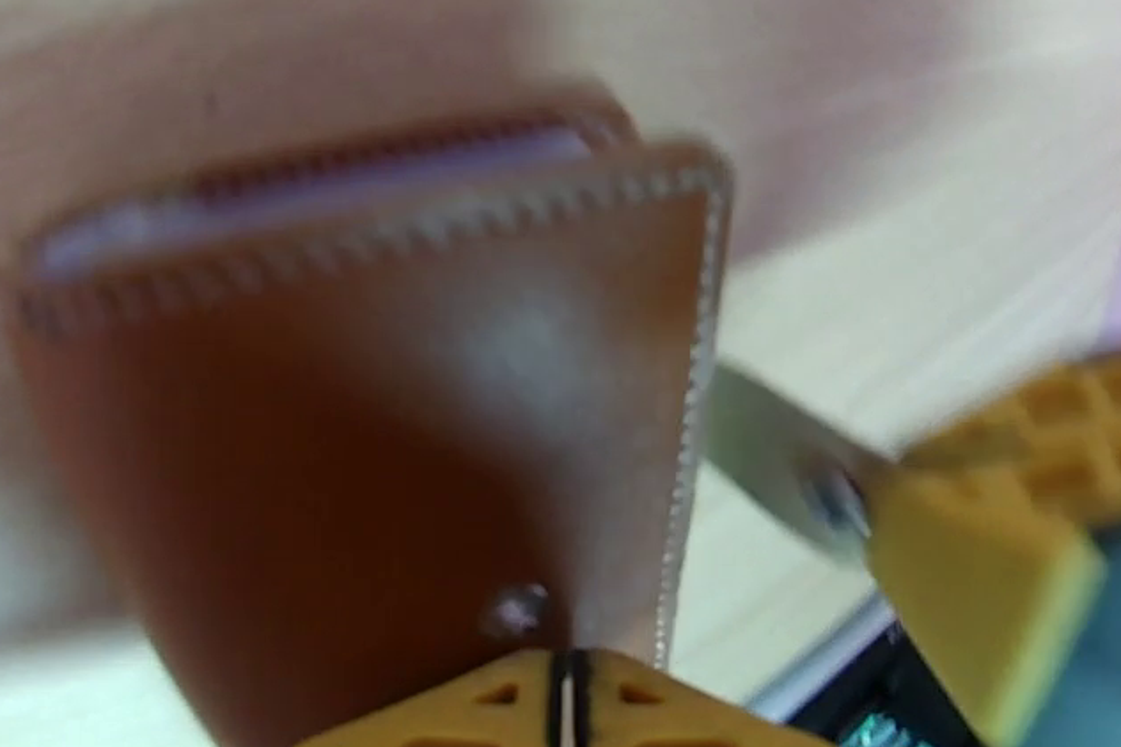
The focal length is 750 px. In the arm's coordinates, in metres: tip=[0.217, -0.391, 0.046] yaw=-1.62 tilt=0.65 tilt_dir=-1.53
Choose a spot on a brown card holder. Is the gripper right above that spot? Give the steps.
Brown card holder: pixel (368, 389)
Where the gripper would land: (448, 550)
Error right in the picture ≈ -0.019 m
Error up in the picture ≈ 0.048 m
Picture right, in the arm's axes = (cos(yaw), sin(yaw)) = (cos(-1.62), sin(-1.62)) = (-0.049, -0.999)
Picture up, in the arm's axes = (-sin(yaw), cos(yaw)) = (0.999, -0.049)
Move = error right * picture right + error up * picture up = -0.019 * (-0.049, -0.999) + 0.048 * (0.999, -0.049) = (0.049, 0.017) m
New position = tip + move = (0.217, -0.391) + (0.049, 0.017) = (0.266, -0.374) m
Length of the move = sqrt(0.049^2 + 0.017^2) = 0.052 m
Lined up (within 0.02 m)? 0.052 >= 0.02, so no
